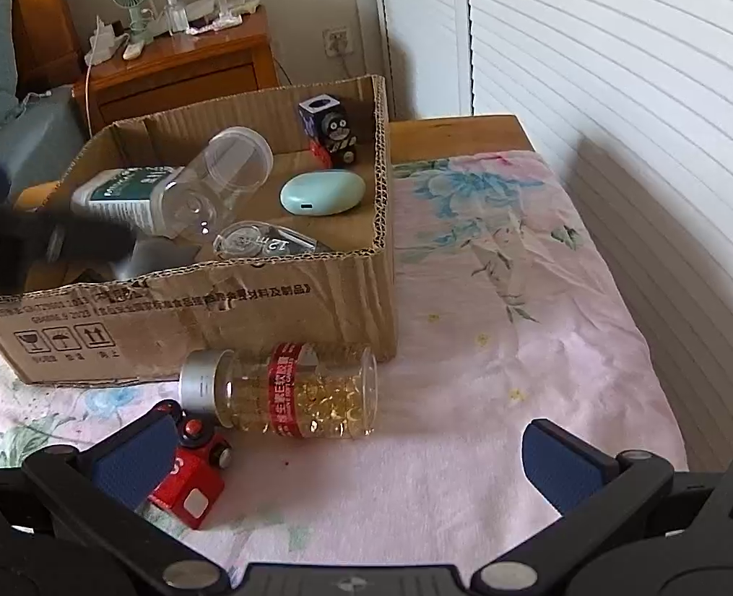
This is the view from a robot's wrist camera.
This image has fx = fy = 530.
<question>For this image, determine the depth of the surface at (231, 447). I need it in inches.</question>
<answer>10</answer>
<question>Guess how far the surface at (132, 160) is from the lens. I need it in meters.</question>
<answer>0.46</answer>
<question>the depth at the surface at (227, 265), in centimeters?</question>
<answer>24</answer>
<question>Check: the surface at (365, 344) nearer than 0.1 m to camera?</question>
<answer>no</answer>
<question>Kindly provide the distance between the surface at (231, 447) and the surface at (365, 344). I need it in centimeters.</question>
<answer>9</answer>
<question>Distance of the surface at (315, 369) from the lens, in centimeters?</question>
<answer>24</answer>
